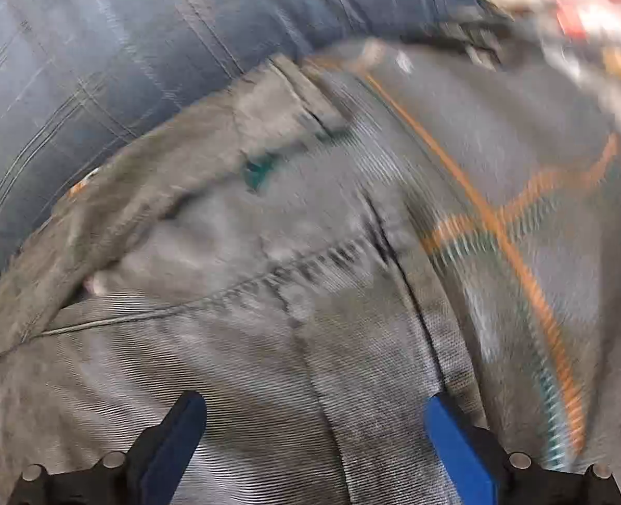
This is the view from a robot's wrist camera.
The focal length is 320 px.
When you look at this photo, can you tell me which of the two, point (499, 471) or point (59, 146), is positioned farther away from the camera that took it?
Point (59, 146).
Is it point (78, 92) or point (98, 162) that's farther from the camera?
Point (98, 162).
What's the range from the camera to point (218, 30), in cm?
28.5 cm.
Please verify whether the lens is less than 10 cm from point (149, 48).
No.
Please tell me the depth of point (104, 97) as seen from the camera. I need it in cm.
29.8 cm.
